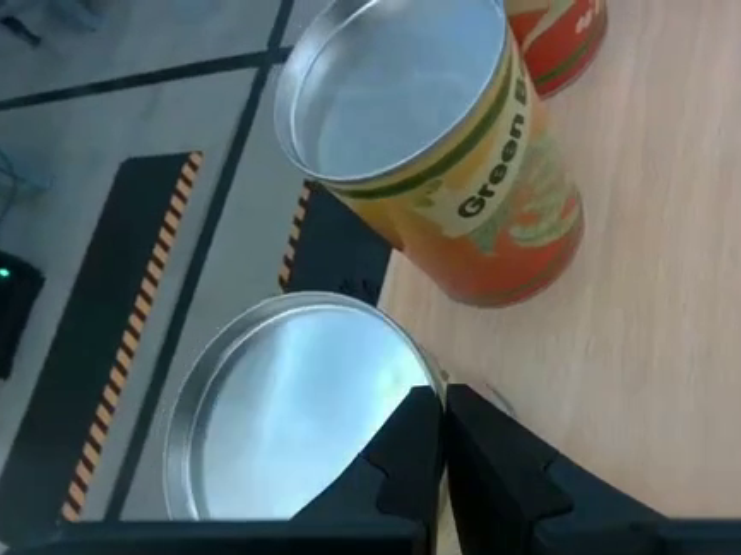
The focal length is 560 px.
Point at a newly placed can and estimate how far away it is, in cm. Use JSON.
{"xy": [411, 113], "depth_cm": 13.6}
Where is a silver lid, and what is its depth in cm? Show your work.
Position in the image: (308, 369)
Edge pixels: (168, 501), (382, 315)
Apparent span = √((382 − 168)² + (501 − 315)²) = 284 px
Real span ≈ 6.3 cm
Depth = focal length × real span ÷ apparent span = 560 × 6.3 ÷ 284 = 12.4 cm
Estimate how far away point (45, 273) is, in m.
2.231
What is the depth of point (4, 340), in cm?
217.4
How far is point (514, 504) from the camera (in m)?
0.065
